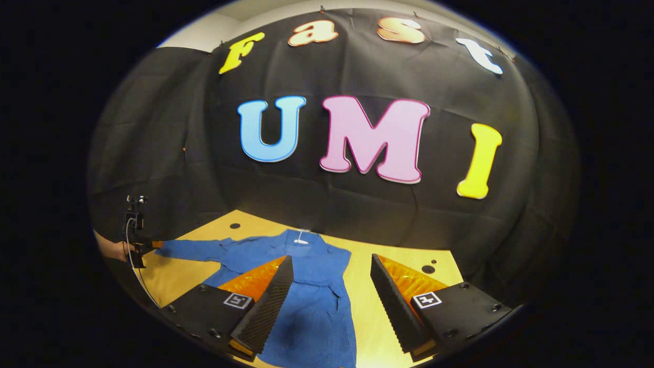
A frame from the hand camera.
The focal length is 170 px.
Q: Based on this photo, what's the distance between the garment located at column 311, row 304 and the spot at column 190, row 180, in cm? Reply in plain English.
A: Taking depth into account, the garment located at column 311, row 304 and the spot at column 190, row 180 are 98.2 cm apart.
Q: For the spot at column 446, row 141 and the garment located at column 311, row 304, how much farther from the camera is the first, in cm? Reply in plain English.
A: The camera's distance to the spot at column 446, row 141 is greater than its distance to the garment located at column 311, row 304 by 11.8 cm.
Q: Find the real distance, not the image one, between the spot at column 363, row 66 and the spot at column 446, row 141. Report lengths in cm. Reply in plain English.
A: The segment joining the spot at column 363, row 66 and the spot at column 446, row 141 has a length of 42.1 cm.
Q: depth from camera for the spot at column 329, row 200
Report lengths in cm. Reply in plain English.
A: In camera coordinates, the spot at column 329, row 200 has a depth of 67.0 cm.
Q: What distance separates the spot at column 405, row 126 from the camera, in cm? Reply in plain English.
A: The spot at column 405, row 126 sits 47.8 cm from the camera.
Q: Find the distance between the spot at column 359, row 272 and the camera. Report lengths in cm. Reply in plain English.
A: The spot at column 359, row 272 lies at roughly 48.5 cm from the camera.
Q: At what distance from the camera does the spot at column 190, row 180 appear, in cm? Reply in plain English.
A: The camera is separated from the spot at column 190, row 180 by 76.4 cm.
